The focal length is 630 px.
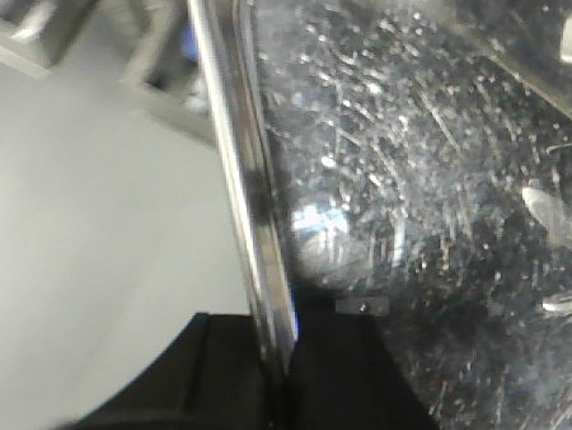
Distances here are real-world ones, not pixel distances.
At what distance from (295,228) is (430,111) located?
0.039 m

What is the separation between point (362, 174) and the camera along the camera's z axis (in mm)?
134

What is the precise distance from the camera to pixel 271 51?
130 mm

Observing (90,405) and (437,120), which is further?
(90,405)

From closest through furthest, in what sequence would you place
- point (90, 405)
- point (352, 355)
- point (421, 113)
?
point (352, 355), point (421, 113), point (90, 405)

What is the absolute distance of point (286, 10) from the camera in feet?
0.427

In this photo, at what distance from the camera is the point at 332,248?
133 mm

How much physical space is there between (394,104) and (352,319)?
50 millimetres

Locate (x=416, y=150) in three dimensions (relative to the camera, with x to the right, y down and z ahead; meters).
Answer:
(0.028, -0.014, 0.137)

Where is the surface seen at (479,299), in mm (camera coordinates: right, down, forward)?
(44, 19, 143)

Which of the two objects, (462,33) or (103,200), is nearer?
(462,33)

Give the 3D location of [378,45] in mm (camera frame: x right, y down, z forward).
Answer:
(19, -36, 134)

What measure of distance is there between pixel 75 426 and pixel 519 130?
113 millimetres

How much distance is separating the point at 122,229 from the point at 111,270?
0.241ft

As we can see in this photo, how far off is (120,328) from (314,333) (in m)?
1.039

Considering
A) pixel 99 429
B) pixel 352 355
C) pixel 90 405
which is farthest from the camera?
pixel 90 405

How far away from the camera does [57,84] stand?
1091mm

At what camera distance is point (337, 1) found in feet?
0.431

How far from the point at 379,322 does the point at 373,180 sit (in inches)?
1.24

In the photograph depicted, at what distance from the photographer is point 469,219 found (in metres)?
0.141

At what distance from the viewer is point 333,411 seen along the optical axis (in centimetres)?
8.3

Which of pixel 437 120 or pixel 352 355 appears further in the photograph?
pixel 437 120

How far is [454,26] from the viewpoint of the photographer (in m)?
0.138
